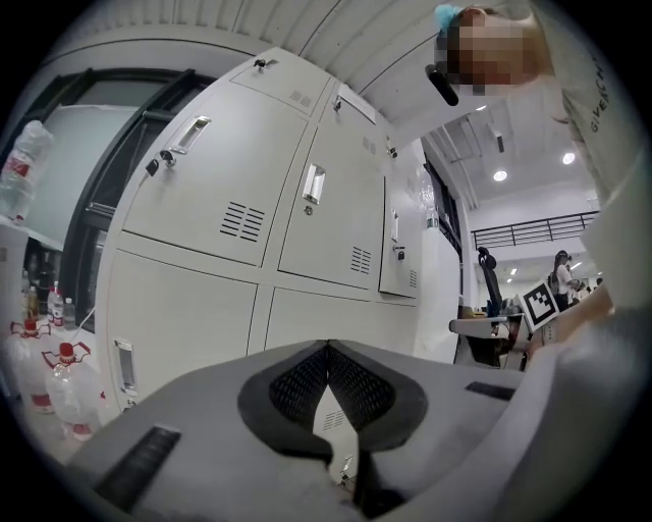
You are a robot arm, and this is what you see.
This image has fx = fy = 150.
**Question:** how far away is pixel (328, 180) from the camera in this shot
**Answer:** 0.366 m

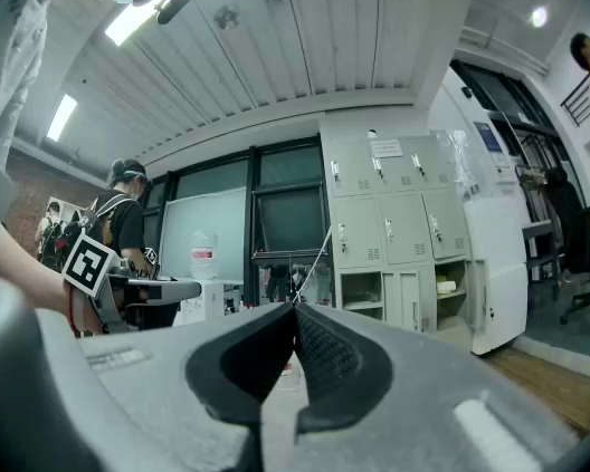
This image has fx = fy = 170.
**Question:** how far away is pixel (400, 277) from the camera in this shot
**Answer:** 0.789 m

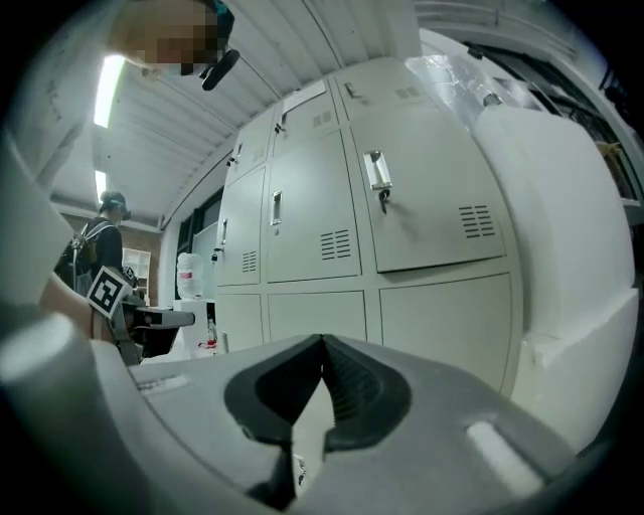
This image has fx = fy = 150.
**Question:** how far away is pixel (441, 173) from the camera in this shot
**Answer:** 0.246 m

